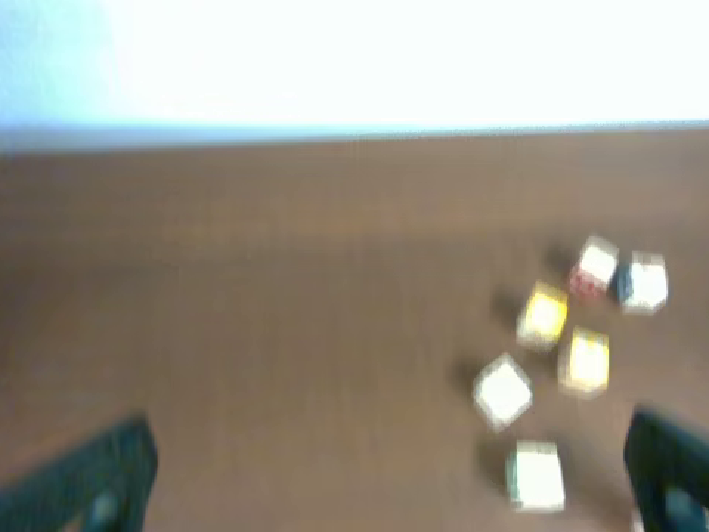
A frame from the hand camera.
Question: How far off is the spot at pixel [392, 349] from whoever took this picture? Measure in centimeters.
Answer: 41.2

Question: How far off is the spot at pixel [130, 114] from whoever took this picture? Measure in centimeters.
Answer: 51.9

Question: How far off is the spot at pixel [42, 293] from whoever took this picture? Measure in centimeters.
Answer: 44.2

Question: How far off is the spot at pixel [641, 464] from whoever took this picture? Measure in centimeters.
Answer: 8.3

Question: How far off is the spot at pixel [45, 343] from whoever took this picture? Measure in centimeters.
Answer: 41.8

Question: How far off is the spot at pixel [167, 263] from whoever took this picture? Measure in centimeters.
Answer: 45.9

